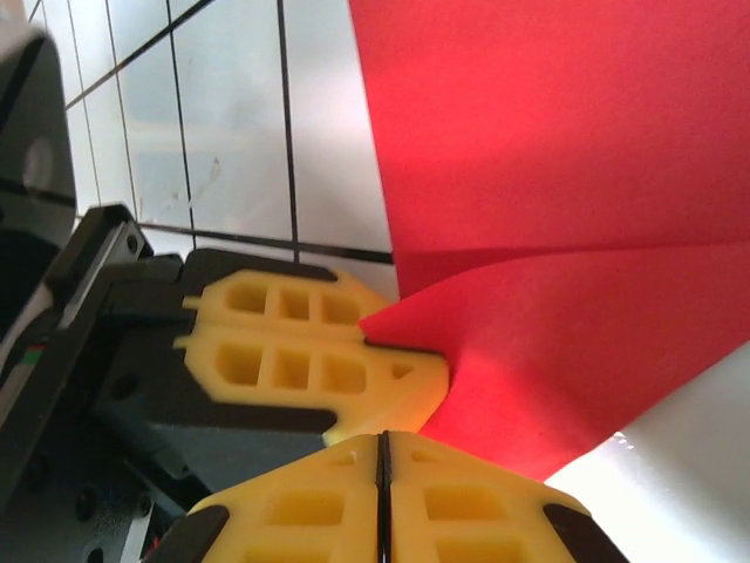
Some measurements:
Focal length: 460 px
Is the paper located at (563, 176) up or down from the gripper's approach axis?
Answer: Up
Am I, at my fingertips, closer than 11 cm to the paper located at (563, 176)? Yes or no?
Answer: Yes
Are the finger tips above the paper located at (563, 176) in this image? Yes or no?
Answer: No
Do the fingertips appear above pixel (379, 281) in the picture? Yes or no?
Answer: No
